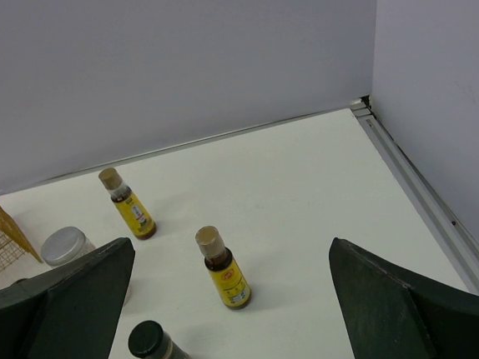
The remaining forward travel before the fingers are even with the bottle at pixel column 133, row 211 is 26.7 cm.
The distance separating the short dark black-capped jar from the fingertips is 25.6 cm.
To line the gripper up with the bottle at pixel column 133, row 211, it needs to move 16.5 cm to the left.
